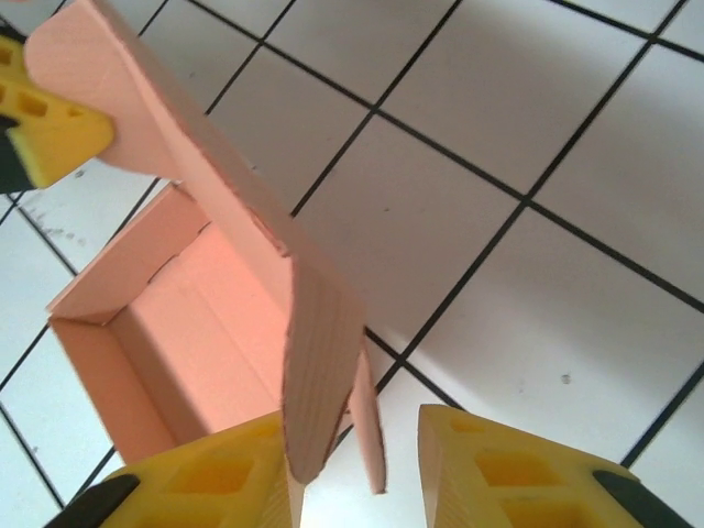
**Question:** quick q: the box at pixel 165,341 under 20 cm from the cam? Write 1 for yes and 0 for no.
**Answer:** 0

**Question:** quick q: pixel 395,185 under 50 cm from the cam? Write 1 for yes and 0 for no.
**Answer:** 1

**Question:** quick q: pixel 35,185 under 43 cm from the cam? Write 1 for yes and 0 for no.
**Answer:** 1

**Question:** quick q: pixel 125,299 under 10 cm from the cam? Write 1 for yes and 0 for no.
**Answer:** 0

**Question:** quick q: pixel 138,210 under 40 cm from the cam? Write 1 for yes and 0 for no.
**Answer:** 1

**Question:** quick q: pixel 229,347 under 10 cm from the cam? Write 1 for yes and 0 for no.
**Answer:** 0

